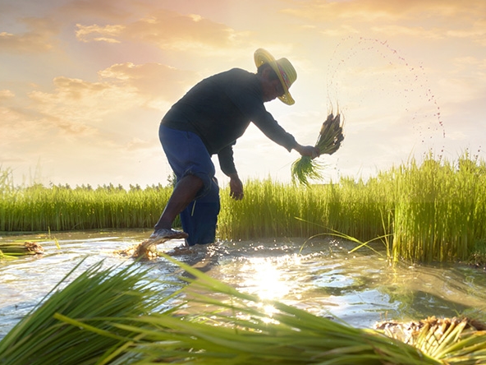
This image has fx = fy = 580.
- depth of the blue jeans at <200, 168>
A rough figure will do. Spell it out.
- three hundred fifty-six centimetres
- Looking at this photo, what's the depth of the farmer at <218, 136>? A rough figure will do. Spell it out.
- three hundred seventy-five centimetres
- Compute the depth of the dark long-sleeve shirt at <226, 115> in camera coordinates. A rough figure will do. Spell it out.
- three hundred seventy centimetres
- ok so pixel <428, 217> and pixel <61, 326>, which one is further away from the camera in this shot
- pixel <428, 217>
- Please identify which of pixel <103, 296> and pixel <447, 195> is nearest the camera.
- pixel <103, 296>
